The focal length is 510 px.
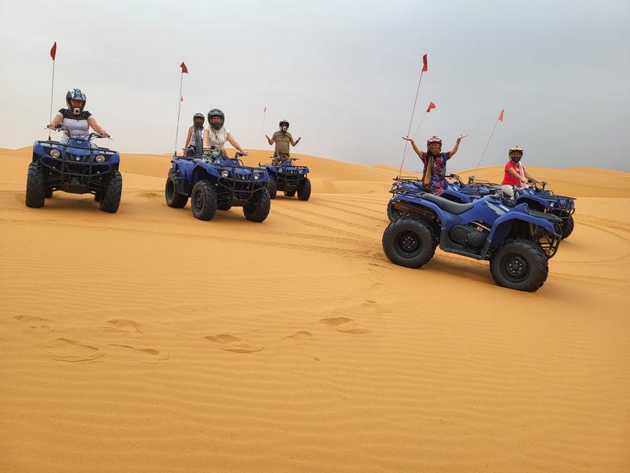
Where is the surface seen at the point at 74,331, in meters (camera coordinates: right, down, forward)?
(-1.73, 0.68, 3.65)

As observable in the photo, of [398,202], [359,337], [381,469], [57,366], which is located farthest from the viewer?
[398,202]

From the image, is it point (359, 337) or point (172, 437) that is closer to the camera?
point (172, 437)

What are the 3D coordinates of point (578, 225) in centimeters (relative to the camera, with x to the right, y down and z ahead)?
(824, -33, 1590)

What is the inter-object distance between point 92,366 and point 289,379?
123cm

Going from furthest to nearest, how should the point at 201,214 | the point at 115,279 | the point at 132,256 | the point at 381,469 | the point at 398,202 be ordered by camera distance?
1. the point at 201,214
2. the point at 398,202
3. the point at 132,256
4. the point at 115,279
5. the point at 381,469

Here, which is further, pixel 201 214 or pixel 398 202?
pixel 201 214

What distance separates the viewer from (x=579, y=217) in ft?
60.0

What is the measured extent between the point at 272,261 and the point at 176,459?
453cm

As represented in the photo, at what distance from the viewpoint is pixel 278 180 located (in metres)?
15.6

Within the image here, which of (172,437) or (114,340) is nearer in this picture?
(172,437)

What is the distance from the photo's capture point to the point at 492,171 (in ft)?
132

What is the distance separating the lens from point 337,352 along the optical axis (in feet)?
12.5

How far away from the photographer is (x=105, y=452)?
2387 mm

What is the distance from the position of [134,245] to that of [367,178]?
37262 mm

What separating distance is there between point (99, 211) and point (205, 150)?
2.39 meters

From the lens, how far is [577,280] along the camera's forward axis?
8.49 metres

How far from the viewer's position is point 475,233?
23.2ft

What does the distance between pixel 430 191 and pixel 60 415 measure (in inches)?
350

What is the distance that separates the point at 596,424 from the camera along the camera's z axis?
3252 mm

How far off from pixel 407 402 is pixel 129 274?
10.9 feet

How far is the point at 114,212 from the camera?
31.9ft

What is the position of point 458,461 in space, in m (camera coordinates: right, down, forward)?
(0.75, 1.18, 2.66)
